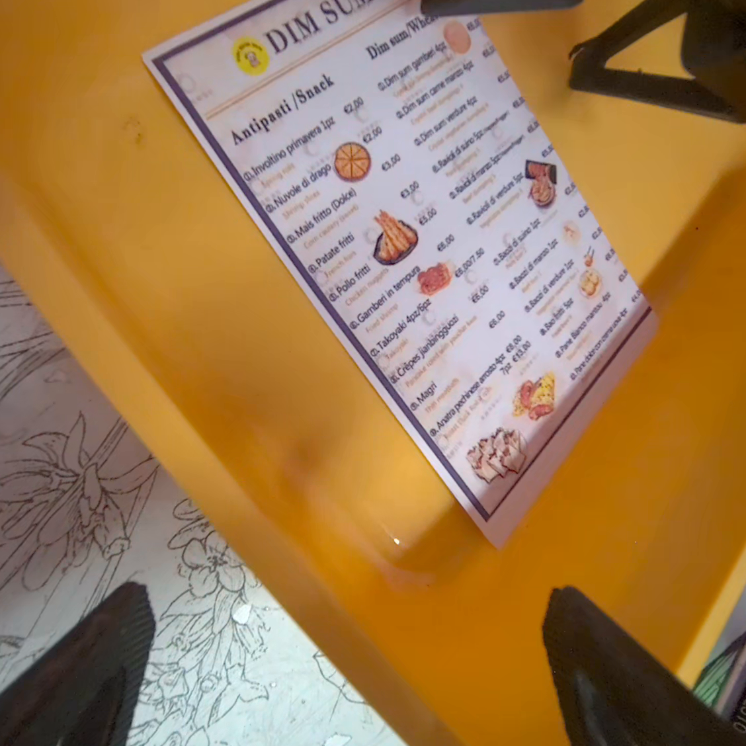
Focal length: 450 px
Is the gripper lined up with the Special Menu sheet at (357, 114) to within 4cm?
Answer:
No.
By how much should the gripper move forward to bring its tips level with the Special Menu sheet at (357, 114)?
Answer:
The along-axis distance from the fingertips to the Special Menu sheet at (357, 114) works out to 5.3in.
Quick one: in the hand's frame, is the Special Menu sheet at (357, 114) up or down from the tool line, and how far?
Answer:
The up/down move of the end effector in its own frame that lines it up with the Special Menu sheet at (357, 114) is 3.5in up.
